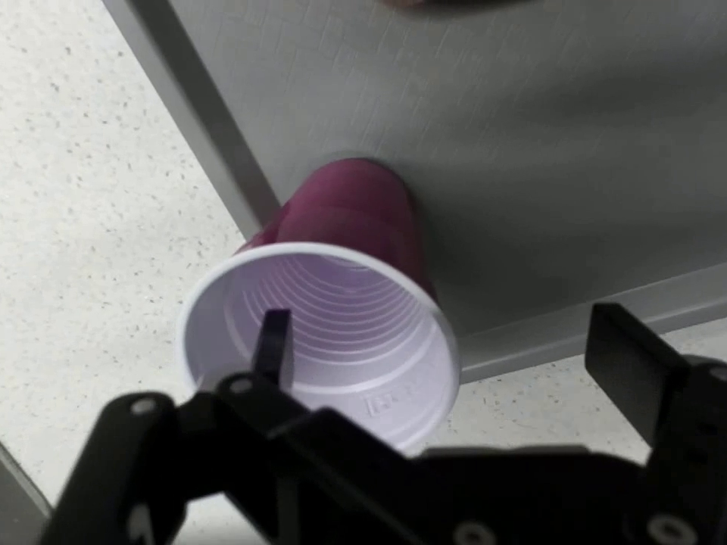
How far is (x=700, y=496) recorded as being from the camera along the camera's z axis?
0.252ft

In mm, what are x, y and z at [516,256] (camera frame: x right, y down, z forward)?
(77, -8, 286)

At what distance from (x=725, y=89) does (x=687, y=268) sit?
0.09m

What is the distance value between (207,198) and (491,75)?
15.1 centimetres

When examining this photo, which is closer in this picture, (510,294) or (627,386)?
(627,386)

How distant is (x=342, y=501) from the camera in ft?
0.27

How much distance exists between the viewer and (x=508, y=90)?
24.4 cm

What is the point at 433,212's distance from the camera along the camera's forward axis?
277mm

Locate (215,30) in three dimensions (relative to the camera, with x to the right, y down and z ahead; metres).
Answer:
(-0.065, -0.107, 0.239)

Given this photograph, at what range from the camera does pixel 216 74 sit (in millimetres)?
249

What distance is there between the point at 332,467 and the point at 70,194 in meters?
0.27

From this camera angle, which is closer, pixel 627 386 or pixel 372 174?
pixel 627 386

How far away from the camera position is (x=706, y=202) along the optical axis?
26.4 centimetres

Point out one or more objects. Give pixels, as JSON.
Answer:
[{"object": "purple cup", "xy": [347, 325]}]

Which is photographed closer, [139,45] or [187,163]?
[139,45]

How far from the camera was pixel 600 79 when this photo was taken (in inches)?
9.39

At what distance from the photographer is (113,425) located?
0.10 m

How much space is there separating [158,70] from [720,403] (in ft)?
0.76
